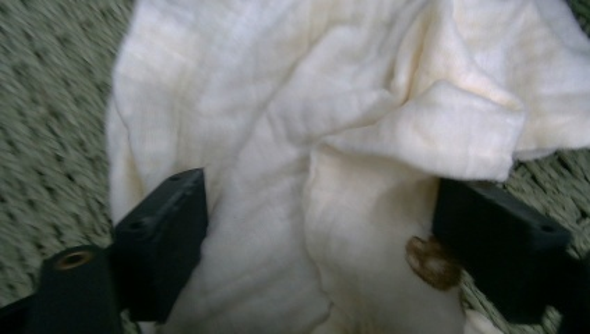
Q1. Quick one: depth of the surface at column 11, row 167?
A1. Around 12 centimeters

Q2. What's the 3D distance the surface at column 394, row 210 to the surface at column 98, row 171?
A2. Around 11 centimeters

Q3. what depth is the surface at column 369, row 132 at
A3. Around 8 centimeters

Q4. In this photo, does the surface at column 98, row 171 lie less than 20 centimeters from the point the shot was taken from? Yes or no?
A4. Yes

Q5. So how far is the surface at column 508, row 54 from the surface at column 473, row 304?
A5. Around 8 centimeters

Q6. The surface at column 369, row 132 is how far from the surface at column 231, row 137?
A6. Around 4 centimeters

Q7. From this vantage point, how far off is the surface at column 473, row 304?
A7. Around 9 centimeters

